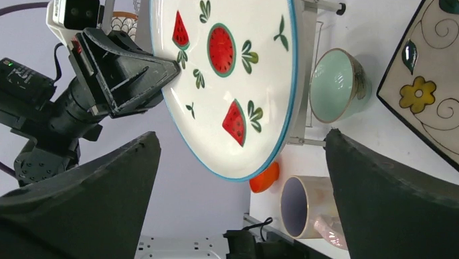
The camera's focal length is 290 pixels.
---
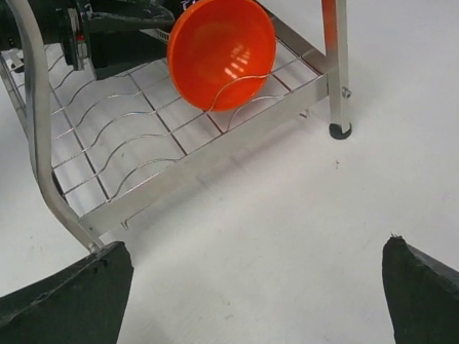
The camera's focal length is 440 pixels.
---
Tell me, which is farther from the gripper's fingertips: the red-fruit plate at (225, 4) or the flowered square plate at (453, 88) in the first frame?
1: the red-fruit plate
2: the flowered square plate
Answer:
2
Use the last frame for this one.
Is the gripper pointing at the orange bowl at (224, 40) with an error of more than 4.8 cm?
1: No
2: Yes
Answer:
2
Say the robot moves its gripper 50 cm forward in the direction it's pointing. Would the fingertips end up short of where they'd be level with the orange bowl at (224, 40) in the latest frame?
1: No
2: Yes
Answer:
1
